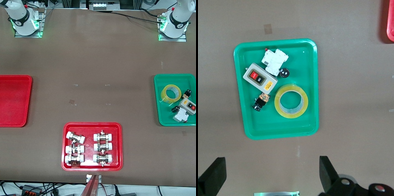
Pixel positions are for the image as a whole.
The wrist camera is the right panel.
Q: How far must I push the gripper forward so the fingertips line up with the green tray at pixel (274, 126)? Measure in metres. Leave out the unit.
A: 0.419
